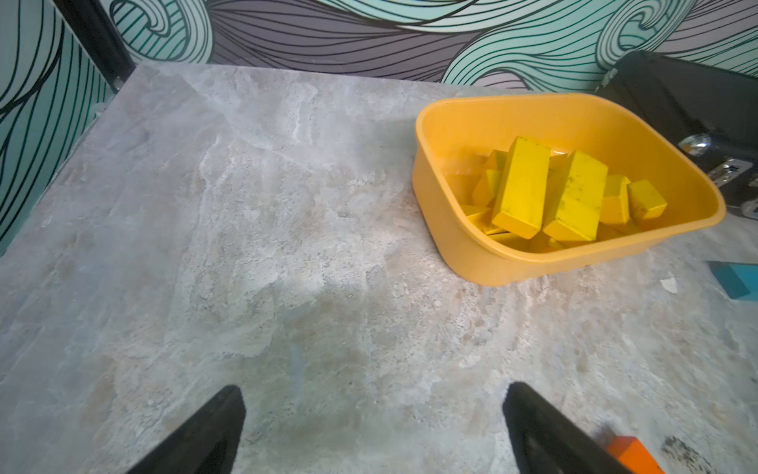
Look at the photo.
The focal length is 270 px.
if the fingers only open to 2 cm, is the yellow brick @ <519, 201> narrow enough for them? (Y/N) N
With the short yellow block @ <648, 204> as the goal, is the required motion of the yellow brick @ <519, 201> to the left or to the right in the image? Right
What 3D move in camera directions (left/right, up/down, forward/back) takes the short yellow block @ <648, 204> to the position of the long yellow block @ <614, 211>? (in cm) Left 2.6 cm, down 0.5 cm, forward 0.3 cm
